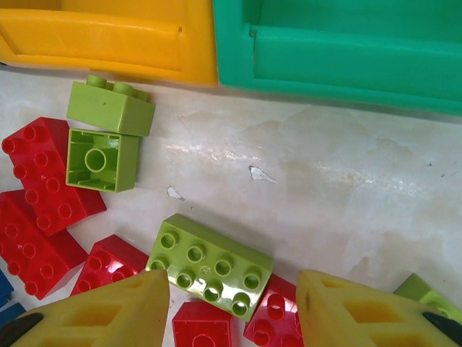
[INFO] camera-to-long lime brick located at <209, 264> distance: 0.150m
[INFO] the long lime brick located at <209, 264> grip opening: 0.035m
[INFO] the green bin located at <346, 43> depth: 0.106m
[INFO] distance between the green bin located at <346, 43> and the long lime brick located at <209, 264>: 0.119m
